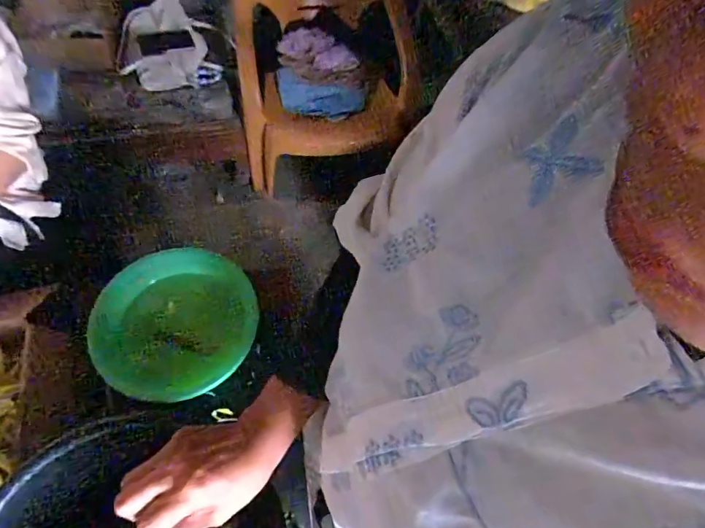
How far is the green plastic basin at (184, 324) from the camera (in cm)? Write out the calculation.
Edge pixels: (87, 324), (258, 324)
Real span ≈ 26.6 cm
Apparent span = 258 - 87 = 171 px
Focal length ≈ 450 px
Distance from the camera = focal length * real span / apparent span = 450 * 26.6 / 171 = 70.0 cm
